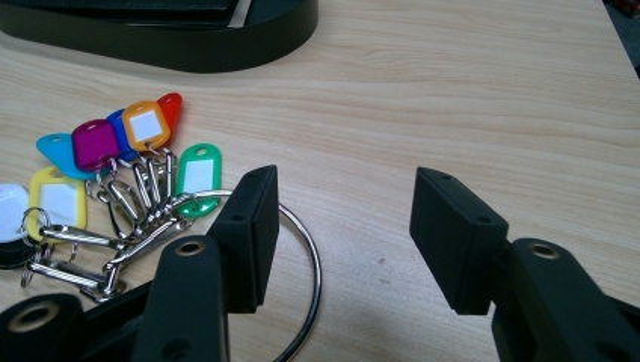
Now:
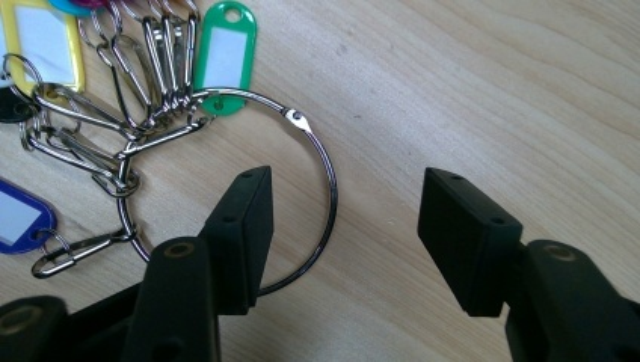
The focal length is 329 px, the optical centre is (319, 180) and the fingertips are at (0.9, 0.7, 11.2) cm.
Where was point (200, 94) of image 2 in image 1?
[179, 200]
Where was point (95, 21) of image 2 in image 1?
[99, 180]
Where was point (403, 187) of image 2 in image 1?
[378, 228]
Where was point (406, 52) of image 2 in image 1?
[340, 137]
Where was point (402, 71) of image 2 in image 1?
[340, 149]
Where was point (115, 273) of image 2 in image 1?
out of view
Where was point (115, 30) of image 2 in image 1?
[111, 178]
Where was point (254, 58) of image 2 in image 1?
[221, 172]
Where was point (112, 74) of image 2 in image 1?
[108, 211]
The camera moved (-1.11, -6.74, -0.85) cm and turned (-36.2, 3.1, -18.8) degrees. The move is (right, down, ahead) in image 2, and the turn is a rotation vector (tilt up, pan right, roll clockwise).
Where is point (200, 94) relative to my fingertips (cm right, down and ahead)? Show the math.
Match in image 1: (179, 200)
Lens distortion: small
Without the rotation = (179, 200) rotated by (36.2, -3.1, 18.8) degrees = (162, -100)
Shift in y = -100 - 94 = -194 px
Pixels from centre = -100 - 180 = -280 px
Depth = (focal length × move down - pixels from centre × move ahead) / shift = (329 × (-6.74) - (-280) × (-0.85)) / (-194) = (-2217.46 - 238) / (-194) = -2455.46 / (-194) = 12.7 cm
Right of the camera = (x - centre x) × depth / focal length = (200 - 319) × 12.7 / 329 = -4.6 cm
Down from the camera = (y - centre y) × depth / focal length = (94 - 180) × 12.7 / 329 = -3.3 cm
Offset = (right, down, depth) - fingertips = (-4.6, -3.3, 12.7) - (0.9, 0.7, 11.2) = (-5.5, -4.0, 1.5) cm
Between the fingers? no
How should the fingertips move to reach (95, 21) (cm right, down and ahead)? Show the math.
Match in image 1: (99, 180)
Lens distortion: small
Without the rotation = (99, 180) rotated by (36.2, -3.1, 18.8) degrees = (48, -182)
Shift in y = -182 - 21 = -203 px
Pixels from centre = -182 - 180 = -362 px
Depth = (focal length × move down - pixels from centre × move ahead) / shift = (329 × (-6.74) - (-362) × (-0.85)) / (-203) = (-2217.46 - 307.7) / (-203) = -2525.16 / (-203) = 12.4 cm
Right of the camera = (x - centre x) × depth / focal length = (95 - 319) × 12.4 / 329 = -8.4 cm
Down from the camera = (y - centre y) × depth / focal length = (21 - 180) × 12.4 / 329 = -6.0 cm
Offset = (right, down, depth) - fingertips = (-8.4, -6.0, 12.4) - (0.9, 0.7, 11.2) = (-9.3, -6.7, 1.2) cm
Between the fingers? no
